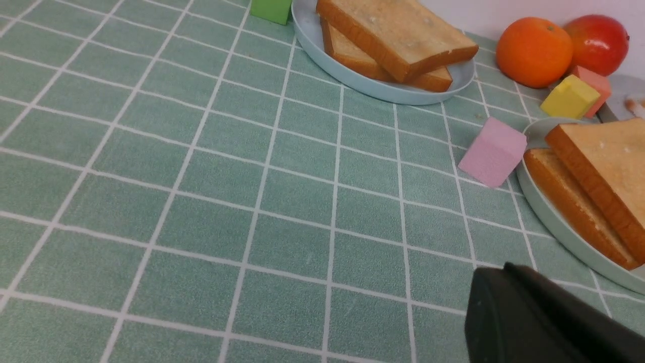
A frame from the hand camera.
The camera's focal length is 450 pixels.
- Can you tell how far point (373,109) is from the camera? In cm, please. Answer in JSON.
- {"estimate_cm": 38.0}
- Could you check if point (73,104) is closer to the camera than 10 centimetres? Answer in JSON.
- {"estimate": false}
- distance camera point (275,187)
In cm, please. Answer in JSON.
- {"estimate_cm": 28.9}
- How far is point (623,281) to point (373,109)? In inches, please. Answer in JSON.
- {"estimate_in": 8.6}
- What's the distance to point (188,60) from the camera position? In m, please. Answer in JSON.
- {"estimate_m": 0.354}
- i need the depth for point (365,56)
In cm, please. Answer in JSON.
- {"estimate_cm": 38.7}
